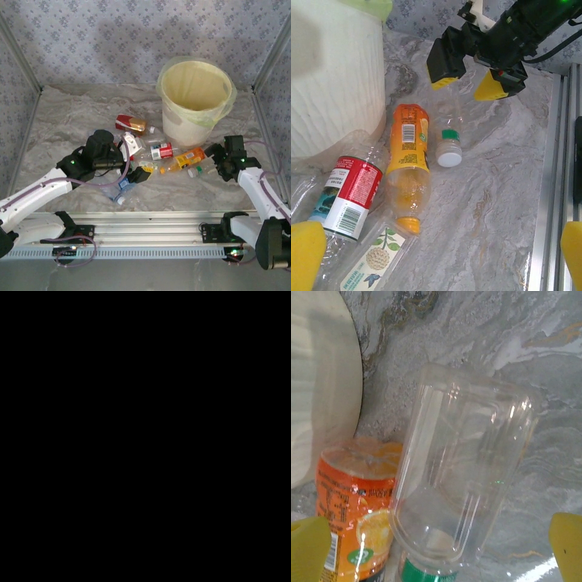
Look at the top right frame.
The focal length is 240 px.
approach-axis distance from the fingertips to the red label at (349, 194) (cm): 15.7
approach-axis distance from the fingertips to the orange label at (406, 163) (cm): 20.6
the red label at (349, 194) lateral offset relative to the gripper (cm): left: 10.9
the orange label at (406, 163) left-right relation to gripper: left
